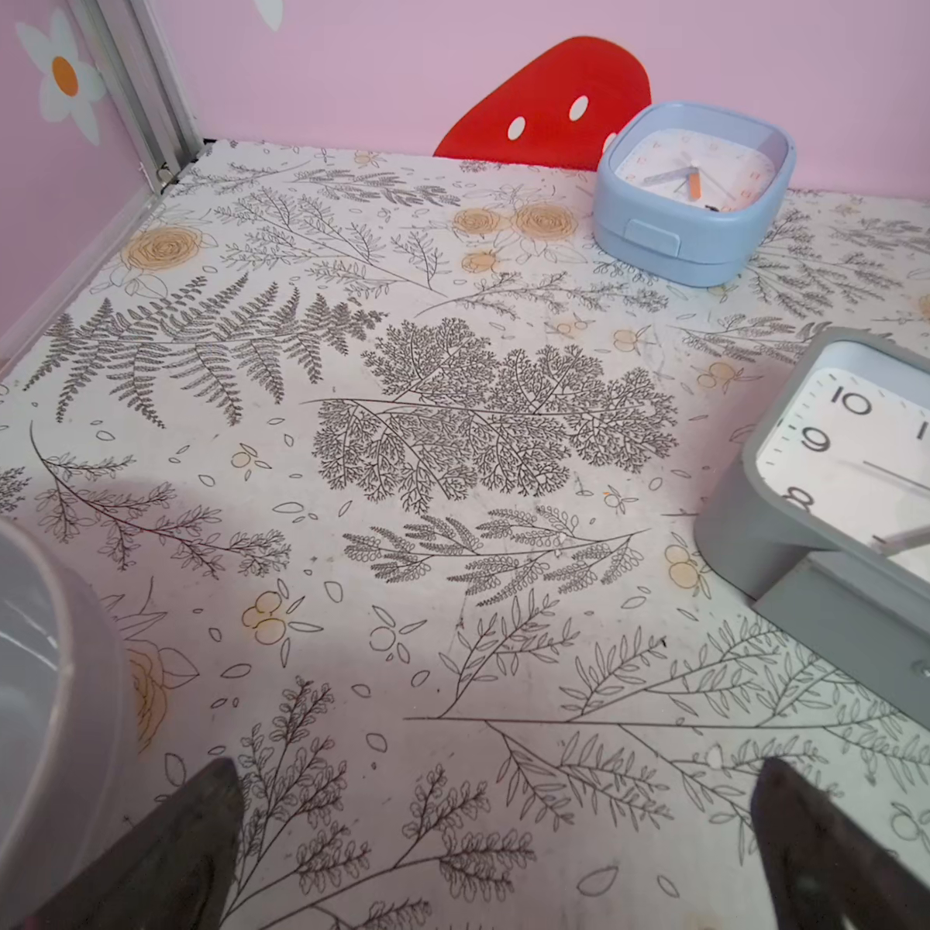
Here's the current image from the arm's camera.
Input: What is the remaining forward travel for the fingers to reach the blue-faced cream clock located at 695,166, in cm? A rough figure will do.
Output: 26 cm
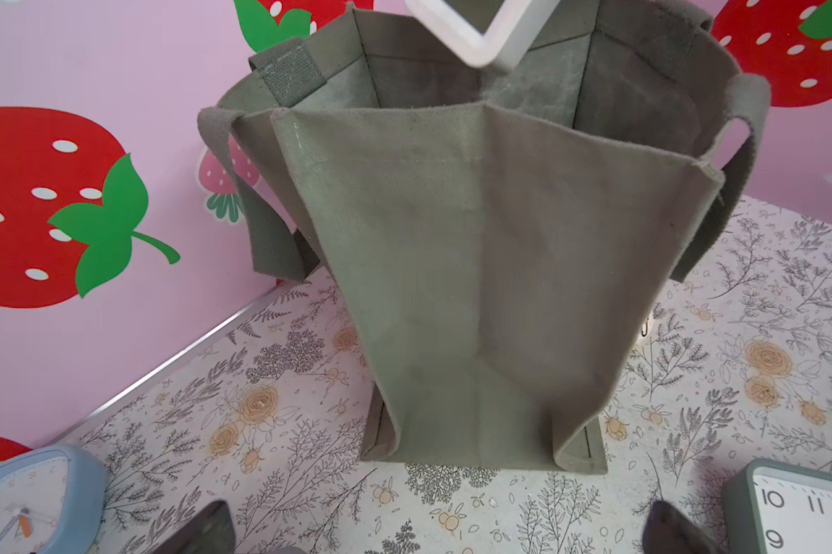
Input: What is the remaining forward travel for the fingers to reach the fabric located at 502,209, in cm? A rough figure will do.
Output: 12 cm
